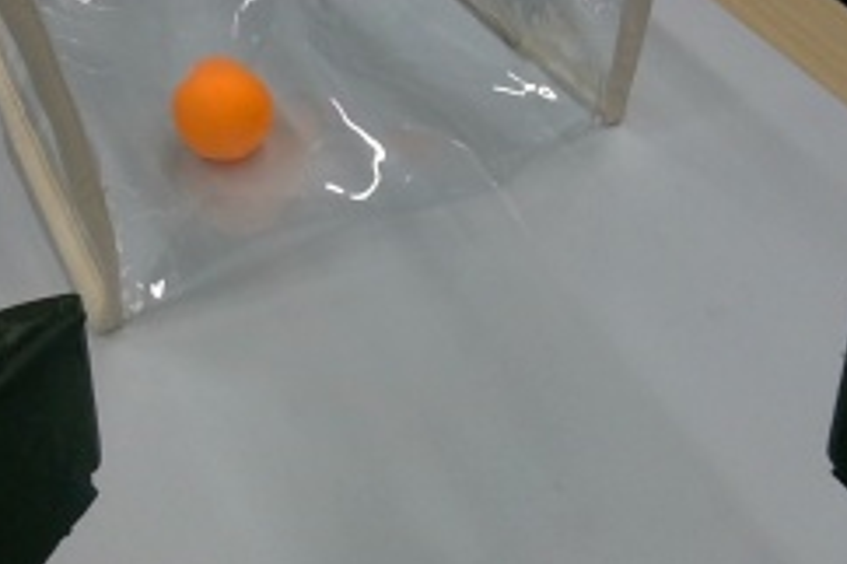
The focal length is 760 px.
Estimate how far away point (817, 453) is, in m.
0.256
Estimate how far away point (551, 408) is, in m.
0.262
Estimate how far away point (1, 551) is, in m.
0.068
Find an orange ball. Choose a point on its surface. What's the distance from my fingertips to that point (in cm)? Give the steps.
Where the fingertips would meet: pixel (457, 320), depth ≈ 11.2 cm
Orange ball: pixel (222, 99), depth ≈ 30.2 cm
Forward = object depth − fingertip depth = 30.2 − 11.2 = 19.0 cm
Right of the fingertips ≈ -7.8 cm
Down from the fingertips ≈ -7.6 cm
Straight-line distance = √(forward² + right² + down²) = √(19.0² + (-7.8)² + (-7.6)²) = 21.9 cm
